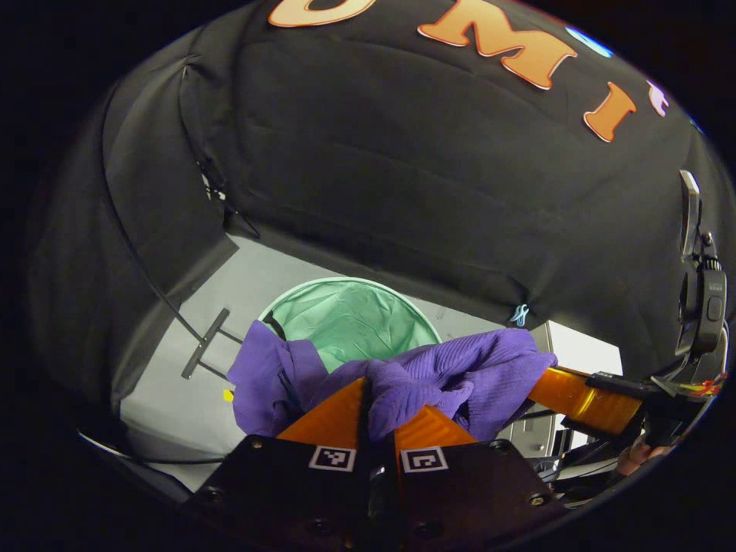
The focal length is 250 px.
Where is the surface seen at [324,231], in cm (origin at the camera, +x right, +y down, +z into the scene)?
(-15.2, -17.4, 83.2)

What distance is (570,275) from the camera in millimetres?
684

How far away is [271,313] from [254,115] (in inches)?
25.08

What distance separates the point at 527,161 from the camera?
49.5 centimetres

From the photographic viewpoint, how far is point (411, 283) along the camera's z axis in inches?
37.62

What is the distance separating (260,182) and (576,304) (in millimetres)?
1292

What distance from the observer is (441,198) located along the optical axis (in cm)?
65.3

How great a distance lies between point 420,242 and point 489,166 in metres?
0.362

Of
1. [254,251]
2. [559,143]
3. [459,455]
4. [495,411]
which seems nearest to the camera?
[459,455]

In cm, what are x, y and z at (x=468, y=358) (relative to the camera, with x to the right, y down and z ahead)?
(6.9, 6.5, 15.1)

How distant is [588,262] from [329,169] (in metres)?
0.947

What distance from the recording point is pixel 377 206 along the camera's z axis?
717 mm

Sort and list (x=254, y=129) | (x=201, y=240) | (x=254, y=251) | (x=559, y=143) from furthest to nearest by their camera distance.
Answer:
(x=254, y=251) > (x=201, y=240) > (x=254, y=129) > (x=559, y=143)

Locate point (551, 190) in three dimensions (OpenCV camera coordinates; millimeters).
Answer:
(537, -293, 533)

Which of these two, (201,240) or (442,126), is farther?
(201,240)

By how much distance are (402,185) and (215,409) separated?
89.3 cm

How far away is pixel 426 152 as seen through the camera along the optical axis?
1.813ft

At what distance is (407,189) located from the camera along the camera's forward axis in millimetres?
652

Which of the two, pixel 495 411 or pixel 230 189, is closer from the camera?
pixel 495 411

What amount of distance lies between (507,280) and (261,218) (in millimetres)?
976

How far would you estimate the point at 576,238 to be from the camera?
59.7 cm

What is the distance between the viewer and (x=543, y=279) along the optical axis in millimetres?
762

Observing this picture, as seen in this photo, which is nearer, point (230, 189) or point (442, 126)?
point (442, 126)
